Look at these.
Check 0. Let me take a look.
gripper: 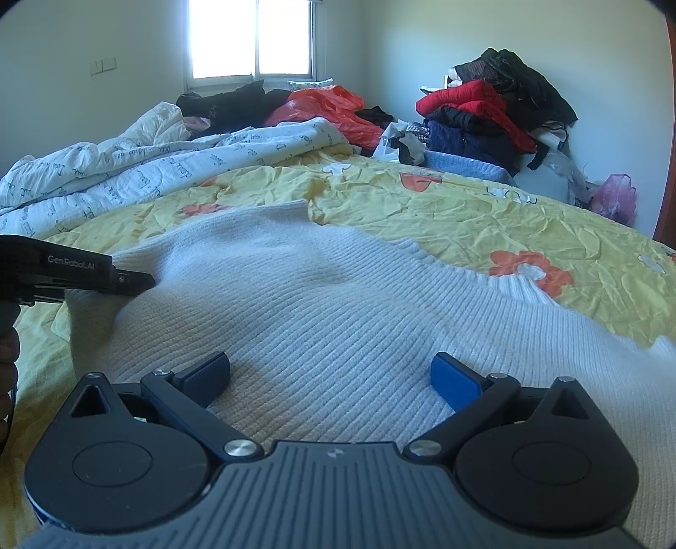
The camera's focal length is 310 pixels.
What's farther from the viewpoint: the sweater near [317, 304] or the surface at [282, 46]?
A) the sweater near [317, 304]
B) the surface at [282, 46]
B) the surface at [282, 46]
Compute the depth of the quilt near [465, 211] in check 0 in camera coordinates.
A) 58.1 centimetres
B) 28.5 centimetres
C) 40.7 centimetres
C) 40.7 centimetres
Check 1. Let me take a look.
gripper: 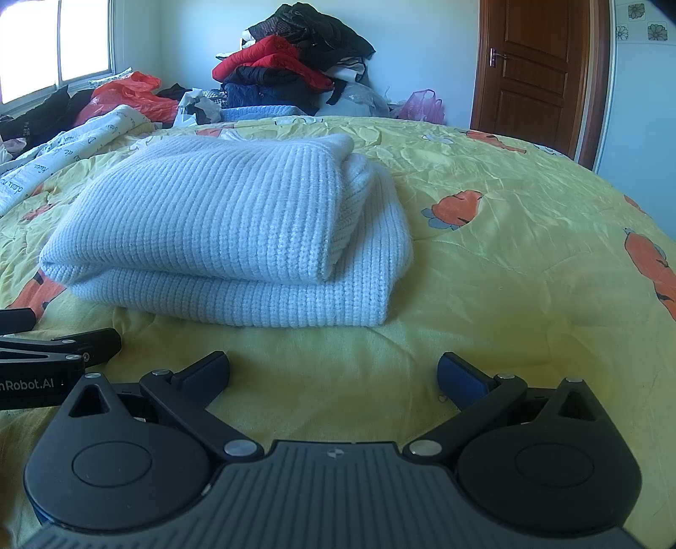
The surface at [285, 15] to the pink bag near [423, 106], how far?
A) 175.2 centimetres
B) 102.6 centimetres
B) 102.6 centimetres
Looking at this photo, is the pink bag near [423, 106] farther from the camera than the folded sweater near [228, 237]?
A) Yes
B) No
A) Yes
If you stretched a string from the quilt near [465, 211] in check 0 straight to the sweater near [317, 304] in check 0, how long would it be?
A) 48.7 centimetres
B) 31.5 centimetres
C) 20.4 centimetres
B) 31.5 centimetres
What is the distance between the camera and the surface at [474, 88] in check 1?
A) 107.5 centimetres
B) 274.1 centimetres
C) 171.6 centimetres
C) 171.6 centimetres
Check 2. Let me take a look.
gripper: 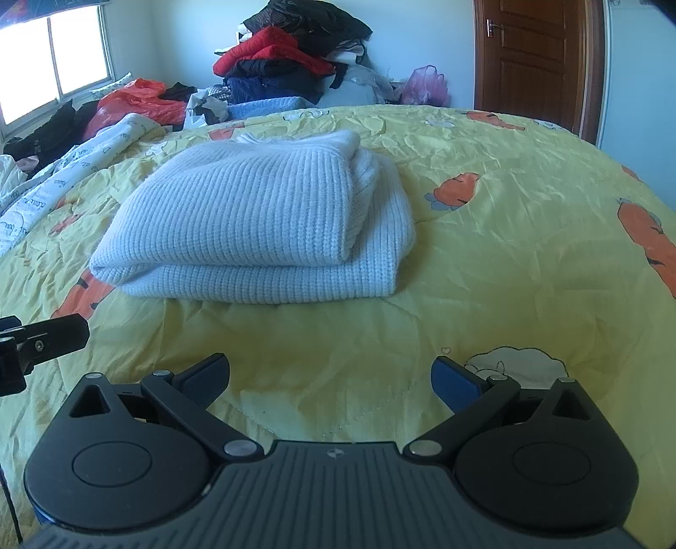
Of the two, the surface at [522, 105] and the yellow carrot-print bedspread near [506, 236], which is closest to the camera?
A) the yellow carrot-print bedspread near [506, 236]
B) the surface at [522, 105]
A) the yellow carrot-print bedspread near [506, 236]
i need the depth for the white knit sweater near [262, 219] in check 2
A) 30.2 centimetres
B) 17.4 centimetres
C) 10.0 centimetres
B) 17.4 centimetres
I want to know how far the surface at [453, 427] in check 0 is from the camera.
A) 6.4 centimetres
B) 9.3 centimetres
A) 6.4 centimetres
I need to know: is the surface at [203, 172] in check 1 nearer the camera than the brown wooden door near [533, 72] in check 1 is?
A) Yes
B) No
A) Yes
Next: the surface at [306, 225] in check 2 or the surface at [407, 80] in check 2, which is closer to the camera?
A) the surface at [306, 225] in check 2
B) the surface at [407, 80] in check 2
A) the surface at [306, 225] in check 2
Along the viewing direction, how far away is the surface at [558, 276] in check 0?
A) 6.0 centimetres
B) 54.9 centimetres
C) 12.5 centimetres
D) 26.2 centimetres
D) 26.2 centimetres
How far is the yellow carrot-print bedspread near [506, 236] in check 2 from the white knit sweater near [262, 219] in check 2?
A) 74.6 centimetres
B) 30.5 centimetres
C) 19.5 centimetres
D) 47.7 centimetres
C) 19.5 centimetres
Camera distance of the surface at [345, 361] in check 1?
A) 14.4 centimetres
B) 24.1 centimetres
A) 14.4 centimetres
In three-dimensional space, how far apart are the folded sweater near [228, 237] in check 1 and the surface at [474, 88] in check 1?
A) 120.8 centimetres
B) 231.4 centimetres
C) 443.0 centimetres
B) 231.4 centimetres
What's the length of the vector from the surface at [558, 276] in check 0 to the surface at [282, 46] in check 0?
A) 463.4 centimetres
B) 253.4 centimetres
B) 253.4 centimetres
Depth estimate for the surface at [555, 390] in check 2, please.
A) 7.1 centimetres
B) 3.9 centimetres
A) 7.1 centimetres
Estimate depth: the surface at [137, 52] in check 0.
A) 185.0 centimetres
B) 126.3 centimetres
B) 126.3 centimetres
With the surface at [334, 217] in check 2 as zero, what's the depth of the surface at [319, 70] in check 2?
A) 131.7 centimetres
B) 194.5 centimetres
A) 131.7 centimetres
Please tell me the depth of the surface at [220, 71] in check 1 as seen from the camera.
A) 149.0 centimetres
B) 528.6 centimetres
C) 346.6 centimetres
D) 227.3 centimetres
A) 149.0 centimetres
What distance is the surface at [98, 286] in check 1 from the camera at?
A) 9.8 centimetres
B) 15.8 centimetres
B) 15.8 centimetres
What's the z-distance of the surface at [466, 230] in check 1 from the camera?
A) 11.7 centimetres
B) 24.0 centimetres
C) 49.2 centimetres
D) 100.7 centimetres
B) 24.0 centimetres
